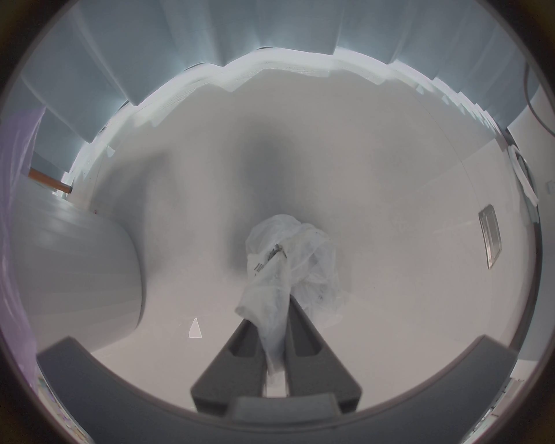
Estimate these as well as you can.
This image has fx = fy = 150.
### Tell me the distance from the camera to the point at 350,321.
4.9 inches

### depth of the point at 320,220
6.1 inches

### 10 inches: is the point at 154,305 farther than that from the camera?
No

